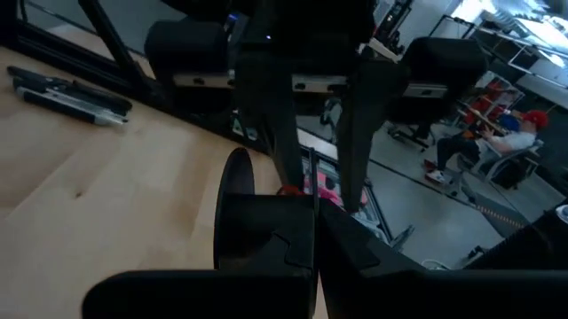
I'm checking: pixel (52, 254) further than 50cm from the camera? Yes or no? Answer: no
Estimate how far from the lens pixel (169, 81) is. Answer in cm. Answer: Estimated at 16.7cm.
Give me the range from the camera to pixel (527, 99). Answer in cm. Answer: Around 430.3cm.
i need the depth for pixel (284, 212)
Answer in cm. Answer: 11.9cm from the camera.
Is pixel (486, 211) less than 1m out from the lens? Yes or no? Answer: no
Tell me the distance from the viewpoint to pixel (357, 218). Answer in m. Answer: I'd say 0.534m.
